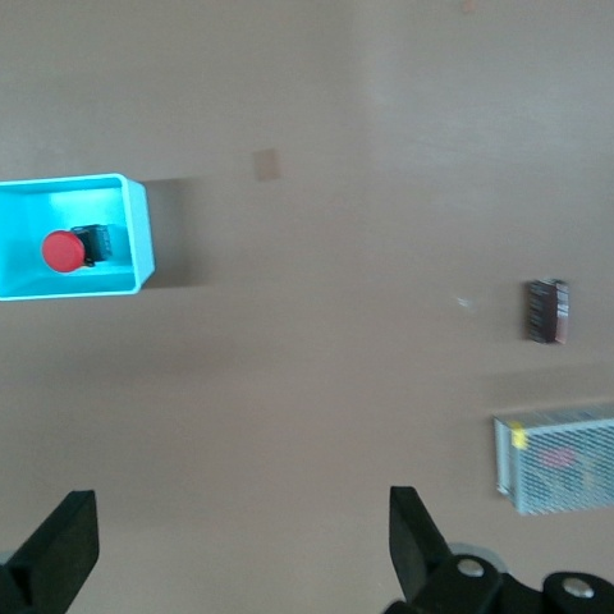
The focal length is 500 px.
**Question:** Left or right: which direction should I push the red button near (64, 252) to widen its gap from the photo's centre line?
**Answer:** Left

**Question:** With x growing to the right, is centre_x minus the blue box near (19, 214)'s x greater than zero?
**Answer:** Yes

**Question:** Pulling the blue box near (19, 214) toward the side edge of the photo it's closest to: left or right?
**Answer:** Left

